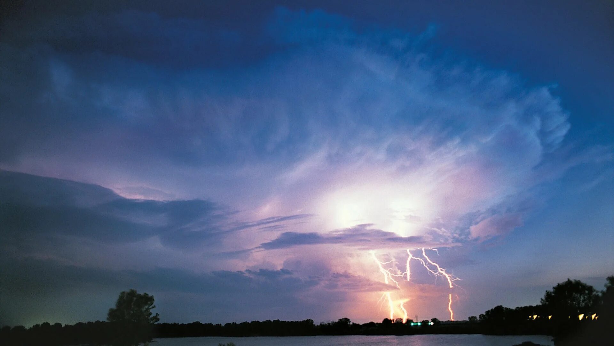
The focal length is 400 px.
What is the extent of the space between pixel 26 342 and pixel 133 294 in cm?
1812

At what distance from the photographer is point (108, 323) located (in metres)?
70.0

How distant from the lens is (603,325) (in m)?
61.5

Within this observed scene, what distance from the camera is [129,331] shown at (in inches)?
2736

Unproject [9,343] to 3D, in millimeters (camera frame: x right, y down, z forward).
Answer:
(-38784, 22195, 52125)

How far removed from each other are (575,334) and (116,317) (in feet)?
284

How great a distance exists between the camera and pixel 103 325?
72.1 meters

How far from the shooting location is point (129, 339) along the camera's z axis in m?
69.4

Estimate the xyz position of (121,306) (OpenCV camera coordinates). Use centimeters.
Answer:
(-3264, 2346, 7044)

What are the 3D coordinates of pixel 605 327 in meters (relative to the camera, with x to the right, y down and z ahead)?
(44.39, 22.90, 59.47)

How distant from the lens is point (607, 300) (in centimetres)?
7112

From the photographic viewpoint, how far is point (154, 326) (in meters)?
75.7

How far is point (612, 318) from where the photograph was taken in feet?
197

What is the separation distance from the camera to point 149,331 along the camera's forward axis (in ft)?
236
